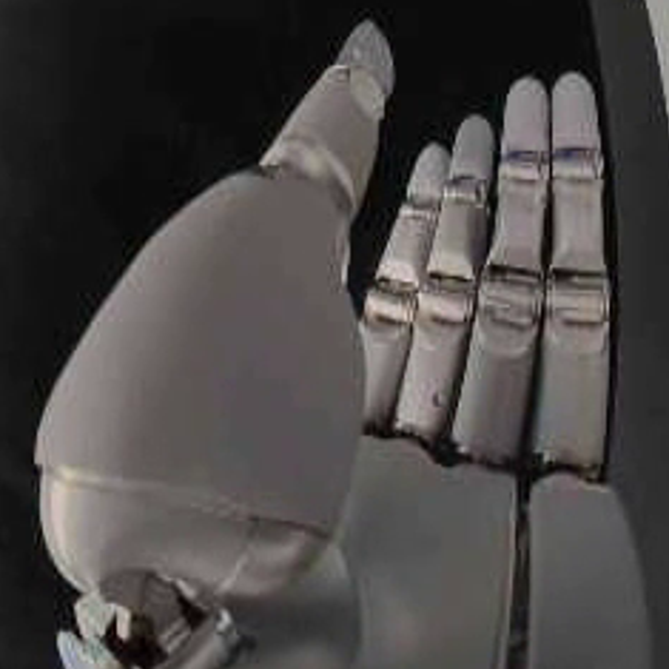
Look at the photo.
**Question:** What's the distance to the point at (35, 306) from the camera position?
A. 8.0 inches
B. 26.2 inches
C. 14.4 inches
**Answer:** B

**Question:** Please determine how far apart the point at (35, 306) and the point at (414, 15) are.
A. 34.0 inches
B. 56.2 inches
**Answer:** A

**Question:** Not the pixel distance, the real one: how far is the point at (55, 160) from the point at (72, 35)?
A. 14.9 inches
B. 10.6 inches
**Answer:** B

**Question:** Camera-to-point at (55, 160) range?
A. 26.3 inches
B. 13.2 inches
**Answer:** A

